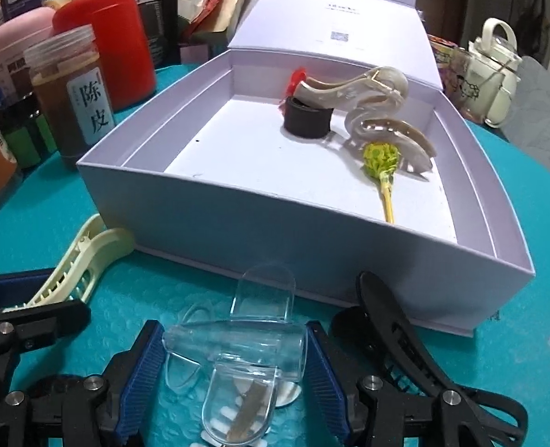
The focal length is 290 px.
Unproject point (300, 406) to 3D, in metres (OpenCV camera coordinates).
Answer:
(0.013, 0.074, 0.100)

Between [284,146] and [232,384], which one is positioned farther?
[284,146]

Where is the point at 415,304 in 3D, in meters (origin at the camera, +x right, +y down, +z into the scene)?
(0.067, 0.036, 0.119)

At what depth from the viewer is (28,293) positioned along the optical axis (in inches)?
4.03

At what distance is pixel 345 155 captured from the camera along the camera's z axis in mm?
221

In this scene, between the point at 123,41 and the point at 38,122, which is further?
the point at 123,41

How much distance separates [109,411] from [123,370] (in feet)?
0.057

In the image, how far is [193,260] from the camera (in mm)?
140

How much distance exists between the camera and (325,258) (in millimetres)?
113

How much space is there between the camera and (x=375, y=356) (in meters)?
0.108

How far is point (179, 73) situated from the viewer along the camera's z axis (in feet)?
1.106

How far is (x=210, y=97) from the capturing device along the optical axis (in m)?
0.239

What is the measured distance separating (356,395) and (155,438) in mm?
82

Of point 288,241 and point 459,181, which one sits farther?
point 459,181

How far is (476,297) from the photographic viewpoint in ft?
0.343

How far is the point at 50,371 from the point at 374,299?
0.152 m

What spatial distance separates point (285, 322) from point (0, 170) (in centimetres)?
26.3

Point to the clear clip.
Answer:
[240, 342]

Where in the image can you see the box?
(240, 240)
